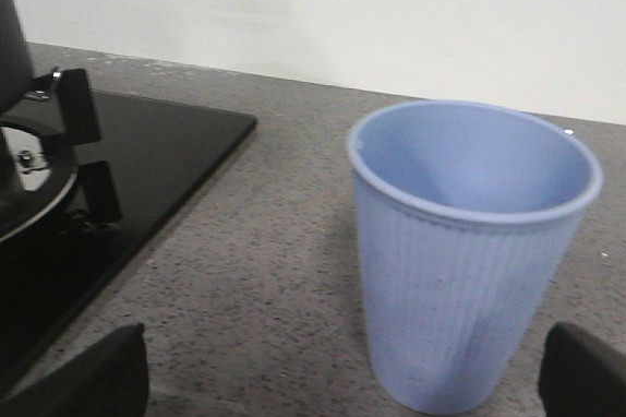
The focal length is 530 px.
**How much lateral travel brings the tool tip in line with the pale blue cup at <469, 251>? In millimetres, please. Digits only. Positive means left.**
-33

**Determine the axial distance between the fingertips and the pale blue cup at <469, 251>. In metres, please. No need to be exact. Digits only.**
0.04

